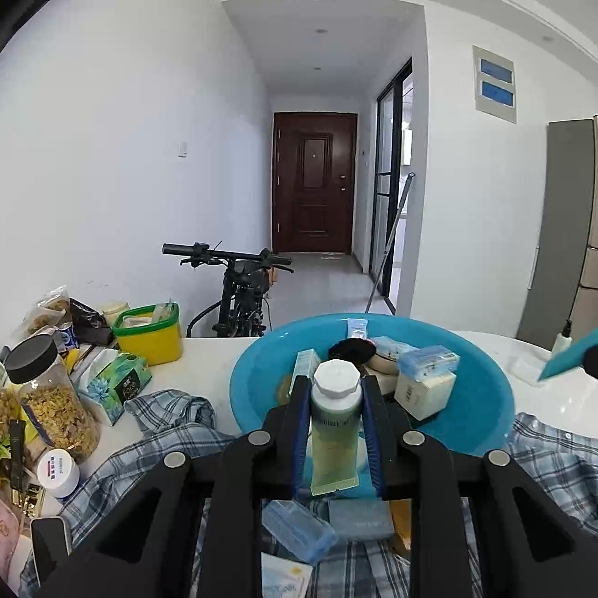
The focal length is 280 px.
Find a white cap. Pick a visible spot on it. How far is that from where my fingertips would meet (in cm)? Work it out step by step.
Where the fingertips would meet: pixel (334, 384), depth ≈ 13.1 cm
White cap: pixel (336, 377), depth ≈ 10.1 cm
Forward = object depth - fingertip depth = 10.1 - 13.1 = -3.0 cm
Right of the fingertips ≈ 0.1 cm
Down from the fingertips ≈ -1.0 cm
Straight-line distance = √(forward² + right² + down²) = √((-3.0)² + 0.1² + (-1.0)²) = 3.2 cm
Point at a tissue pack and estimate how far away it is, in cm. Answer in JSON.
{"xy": [115, 382], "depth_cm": 33.2}
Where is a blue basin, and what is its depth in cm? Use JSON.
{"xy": [483, 419], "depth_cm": 29.2}
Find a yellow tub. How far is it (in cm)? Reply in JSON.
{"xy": [152, 334], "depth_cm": 44.0}
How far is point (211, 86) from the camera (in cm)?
124.8
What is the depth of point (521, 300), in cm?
183.6
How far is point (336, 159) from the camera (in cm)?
367.1
